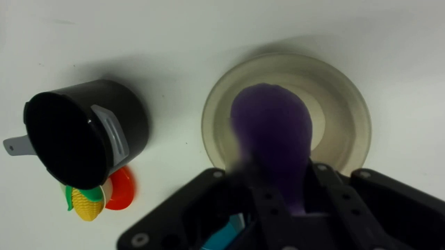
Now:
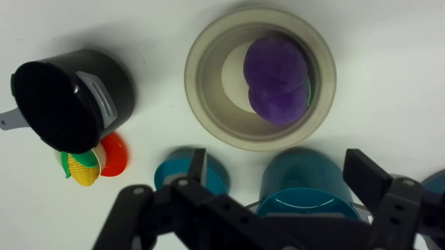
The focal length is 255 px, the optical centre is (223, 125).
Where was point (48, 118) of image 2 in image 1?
[57, 148]
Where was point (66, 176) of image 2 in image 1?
[69, 208]
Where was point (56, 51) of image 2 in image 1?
[75, 79]
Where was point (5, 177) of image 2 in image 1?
[7, 198]
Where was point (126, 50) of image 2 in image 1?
[145, 83]
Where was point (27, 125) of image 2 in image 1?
[34, 153]
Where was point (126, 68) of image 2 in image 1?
[143, 101]
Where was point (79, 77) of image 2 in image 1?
[94, 111]
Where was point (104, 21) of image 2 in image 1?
[126, 53]
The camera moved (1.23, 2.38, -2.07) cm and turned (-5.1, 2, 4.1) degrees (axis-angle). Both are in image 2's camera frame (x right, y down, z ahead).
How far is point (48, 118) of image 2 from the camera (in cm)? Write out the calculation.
Match in image 1: (57, 148)
Lens distortion: small
Without the rotation = (57, 148) rotated by (5.1, -2, -4.1) degrees = (46, 138)
Disparity in y = 138 - 118 = 20 px
Pixels from centre = 138 - 125 = 13 px
Depth = (focal length * move down - pixels from centre * move ahead) / disparity = (255 * 2.38 - 13 * (-2.07)) / 20 = (606.9 - (-26.91)) / 20 = 633.81 / 20 = 31.7 cm
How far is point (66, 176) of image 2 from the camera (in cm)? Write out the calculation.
Match in image 1: (69, 208)
Lens distortion: small
Without the rotation = (69, 208) rotated by (5.1, -2, -4.1) degrees = (66, 196)
Disparity in y = 196 - 176 = 20 px
Pixels from centre = 196 - 125 = 71 px
Depth = (focal length * move down - pixels from centre * move ahead) / disparity = (255 * 2.38 - 71 * (-2.07)) / 20 = (606.9 - (-146.97)) / 20 = 753.87 / 20 = 37.7 cm
